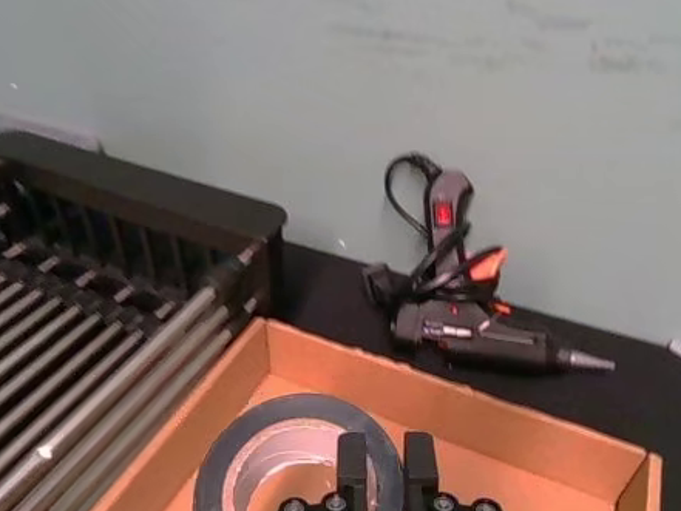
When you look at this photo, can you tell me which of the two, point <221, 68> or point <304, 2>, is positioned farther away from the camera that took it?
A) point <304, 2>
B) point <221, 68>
B
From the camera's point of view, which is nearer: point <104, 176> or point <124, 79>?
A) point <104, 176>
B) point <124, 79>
A
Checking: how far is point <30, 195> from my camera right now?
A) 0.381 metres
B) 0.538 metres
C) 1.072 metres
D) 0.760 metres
A
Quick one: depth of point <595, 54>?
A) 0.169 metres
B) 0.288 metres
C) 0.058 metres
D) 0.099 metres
B
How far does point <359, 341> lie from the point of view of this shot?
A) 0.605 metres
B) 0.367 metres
B
